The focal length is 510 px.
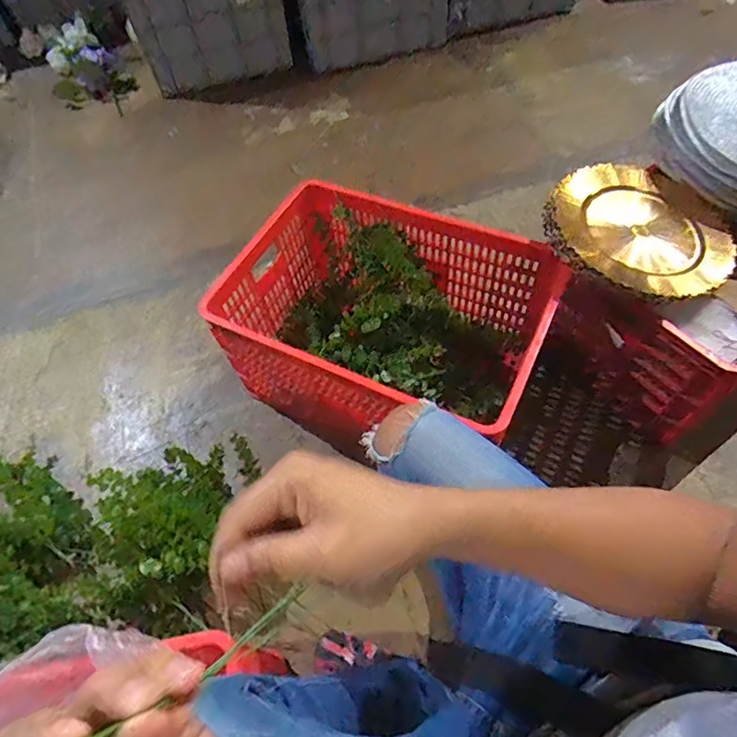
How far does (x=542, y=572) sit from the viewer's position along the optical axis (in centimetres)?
34.5

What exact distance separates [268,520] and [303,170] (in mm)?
1562

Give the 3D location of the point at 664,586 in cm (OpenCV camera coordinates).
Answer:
(19.3, 14.2, 33.3)

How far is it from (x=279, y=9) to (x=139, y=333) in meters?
1.26

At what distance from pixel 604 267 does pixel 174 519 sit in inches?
33.65

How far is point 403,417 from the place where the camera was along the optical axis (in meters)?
0.61

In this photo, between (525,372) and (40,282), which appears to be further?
(40,282)

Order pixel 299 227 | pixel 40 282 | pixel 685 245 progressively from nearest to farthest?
pixel 685 245 → pixel 299 227 → pixel 40 282

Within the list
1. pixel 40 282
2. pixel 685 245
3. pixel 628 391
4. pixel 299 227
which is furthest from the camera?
pixel 40 282

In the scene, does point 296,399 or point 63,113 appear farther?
point 63,113

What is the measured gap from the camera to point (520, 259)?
100.7cm

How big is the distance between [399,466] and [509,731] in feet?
0.87

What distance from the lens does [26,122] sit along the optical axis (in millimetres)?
1936

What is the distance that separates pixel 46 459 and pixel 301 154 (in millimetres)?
1166

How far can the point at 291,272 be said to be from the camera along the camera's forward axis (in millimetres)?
1226

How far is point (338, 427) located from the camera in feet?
3.49

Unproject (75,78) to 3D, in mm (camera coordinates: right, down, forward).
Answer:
(-1122, -1112, 1951)

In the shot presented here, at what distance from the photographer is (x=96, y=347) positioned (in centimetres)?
133.6

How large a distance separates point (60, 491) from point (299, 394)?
1.873 feet

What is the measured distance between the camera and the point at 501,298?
1.13 meters

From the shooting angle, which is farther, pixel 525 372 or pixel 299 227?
pixel 299 227

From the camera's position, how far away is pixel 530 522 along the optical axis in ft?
1.06

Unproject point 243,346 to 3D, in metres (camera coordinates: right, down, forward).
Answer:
(-0.244, -0.043, 0.994)
